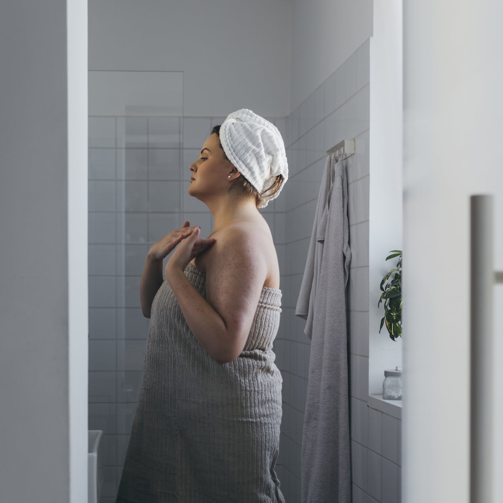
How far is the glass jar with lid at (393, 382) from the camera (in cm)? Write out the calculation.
Edges: (395, 368), (395, 399)
Actual size ≈ 9.0 cm
Apparent size = 399 - 368 = 31 px
Focal length ≈ 700 px
Depth = focal length · actual size / apparent size = 700 · 9.0 / 31 = 203.2 cm
